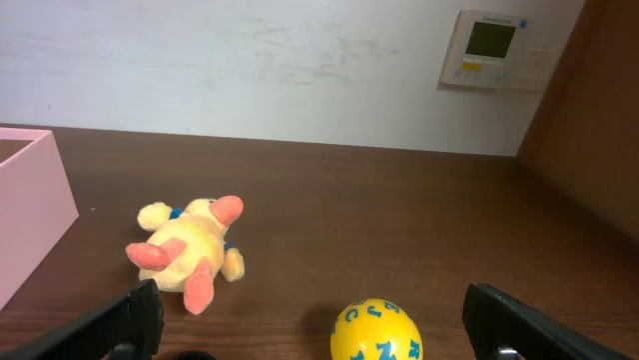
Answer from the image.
**Question:** In the approach direction, what's the distance between the fingertips and the yellow duck plush? Round it.
**Answer:** 6 in

**Question:** Would you say the yellow duck plush is left or right of the gripper?
**Answer:** Left

